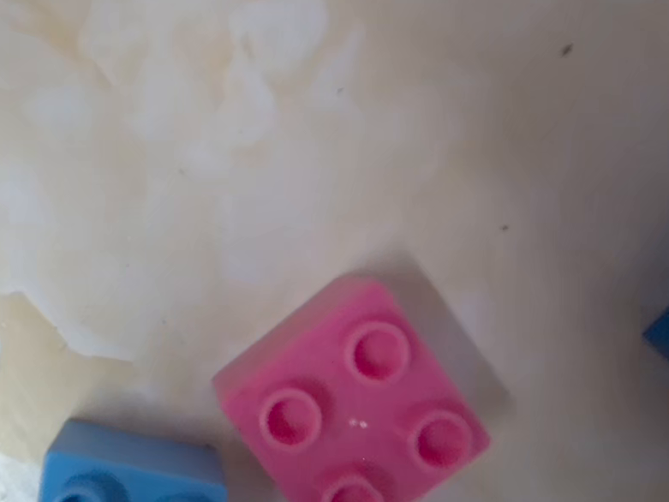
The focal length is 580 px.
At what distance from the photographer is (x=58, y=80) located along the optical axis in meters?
0.105

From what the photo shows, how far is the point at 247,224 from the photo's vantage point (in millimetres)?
115

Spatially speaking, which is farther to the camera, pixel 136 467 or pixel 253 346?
pixel 253 346

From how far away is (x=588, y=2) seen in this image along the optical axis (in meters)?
0.133

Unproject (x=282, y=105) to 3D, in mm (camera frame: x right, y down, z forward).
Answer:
(-11, -25, 117)

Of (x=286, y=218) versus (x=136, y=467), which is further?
(x=286, y=218)

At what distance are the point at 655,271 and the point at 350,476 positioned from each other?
2.85 inches

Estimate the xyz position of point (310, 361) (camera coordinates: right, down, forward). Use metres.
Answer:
(-0.004, 0.017, 0.098)

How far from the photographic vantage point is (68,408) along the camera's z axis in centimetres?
10.3

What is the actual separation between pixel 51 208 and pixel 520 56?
0.298ft

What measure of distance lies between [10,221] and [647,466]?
0.431ft

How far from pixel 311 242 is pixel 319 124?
21 millimetres

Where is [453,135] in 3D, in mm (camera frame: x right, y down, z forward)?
(20, -19, 126)

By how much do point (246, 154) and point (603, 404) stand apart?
0.082 m

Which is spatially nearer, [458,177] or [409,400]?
[409,400]

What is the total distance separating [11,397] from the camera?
0.329 ft

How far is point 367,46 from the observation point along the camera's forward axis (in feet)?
0.399

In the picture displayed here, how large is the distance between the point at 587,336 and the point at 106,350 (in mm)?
92

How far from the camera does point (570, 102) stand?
0.432 ft

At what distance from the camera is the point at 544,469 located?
0.424ft

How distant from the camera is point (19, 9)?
0.340 ft
